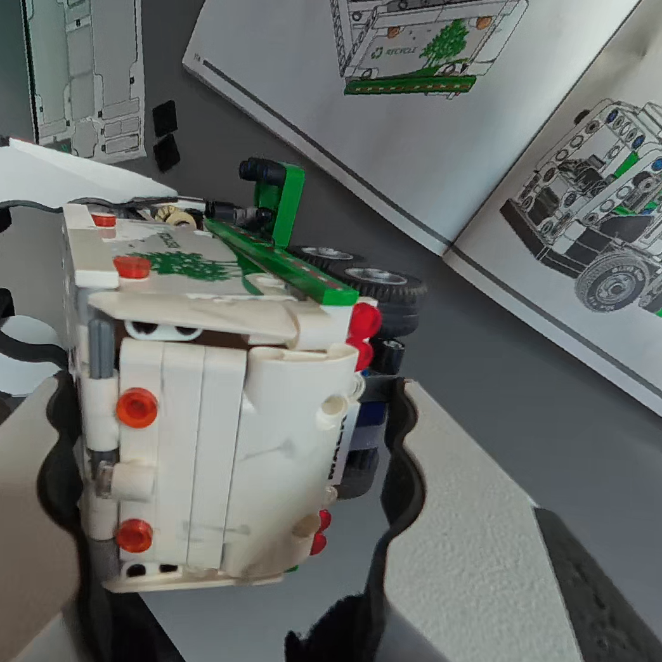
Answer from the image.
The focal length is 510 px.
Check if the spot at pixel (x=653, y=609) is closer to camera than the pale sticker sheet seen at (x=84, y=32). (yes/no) Yes
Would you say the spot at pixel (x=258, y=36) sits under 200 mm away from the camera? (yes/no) No
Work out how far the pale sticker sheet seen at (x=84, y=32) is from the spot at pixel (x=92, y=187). My estimate is 227 mm.
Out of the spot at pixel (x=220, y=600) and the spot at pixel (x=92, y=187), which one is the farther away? I'd go with the spot at pixel (x=220, y=600).
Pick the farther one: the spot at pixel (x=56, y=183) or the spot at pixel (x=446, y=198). My answer is the spot at pixel (x=446, y=198).
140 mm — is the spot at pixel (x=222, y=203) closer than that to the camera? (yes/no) No
